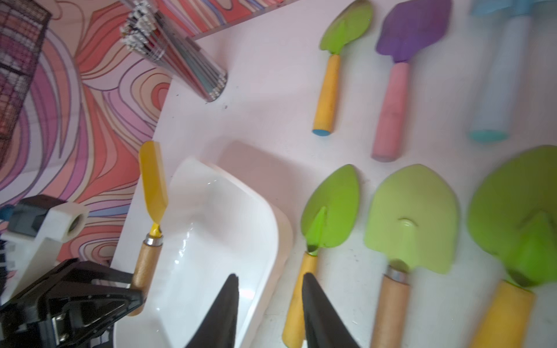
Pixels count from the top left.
Prompt: Please report the left/right offset of the lime shovel located at (329, 214) from the gripper.
Response: 0.070 m right

Prompt: Along the gripper's pointing direction, how far is the fingertip plane from the lime shovel located at (329, 214)?
Response: Approx. 0.122 m

